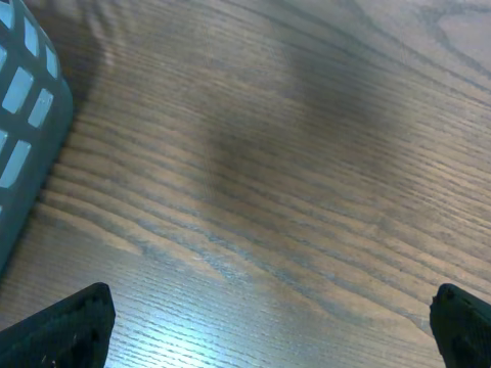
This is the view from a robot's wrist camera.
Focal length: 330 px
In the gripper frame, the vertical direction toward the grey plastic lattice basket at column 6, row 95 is up.
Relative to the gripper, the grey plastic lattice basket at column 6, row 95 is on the left.
